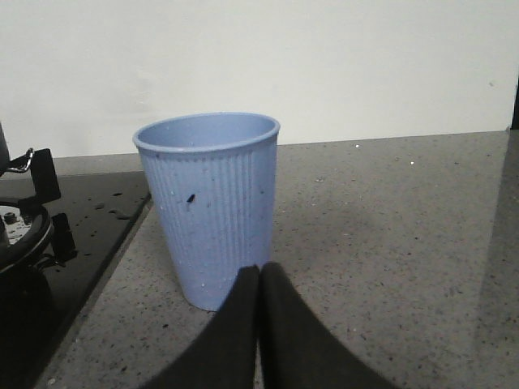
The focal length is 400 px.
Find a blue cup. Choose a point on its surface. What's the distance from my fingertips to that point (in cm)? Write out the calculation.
Where the fingertips would meet: pixel (265, 293), depth ≈ 11.7 cm
Blue cup: pixel (209, 162), depth ≈ 19.3 cm
Ahead = object depth - fingertip depth = 19.3 - 11.7 = 7.6 cm
Right of the fingertips ≈ -2.7 cm
Down from the fingertips ≈ -4.3 cm
Distance = √(ahead² + right² + down²) = √(7.6² + (-2.7)² + (-4.3)²) = 9.1 cm
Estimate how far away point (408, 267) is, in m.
0.27
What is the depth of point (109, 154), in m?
0.58
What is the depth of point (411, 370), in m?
0.20
